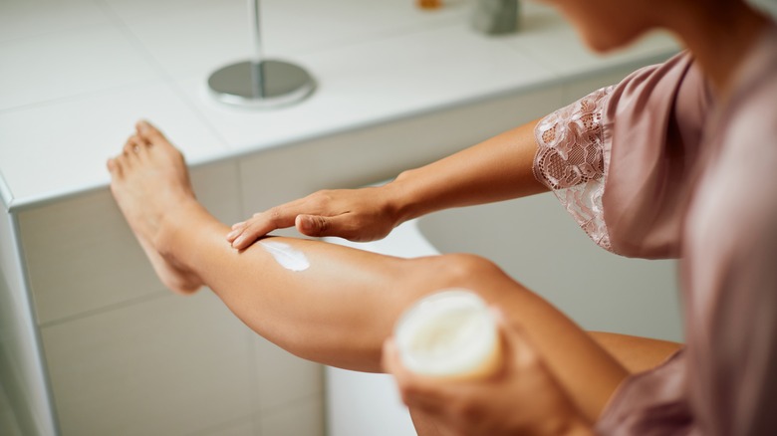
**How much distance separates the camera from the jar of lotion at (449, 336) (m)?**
1.08 meters

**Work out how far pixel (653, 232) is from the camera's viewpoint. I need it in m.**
1.45 meters

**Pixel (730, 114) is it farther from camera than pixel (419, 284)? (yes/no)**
no

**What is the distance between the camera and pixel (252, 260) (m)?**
1.51 meters

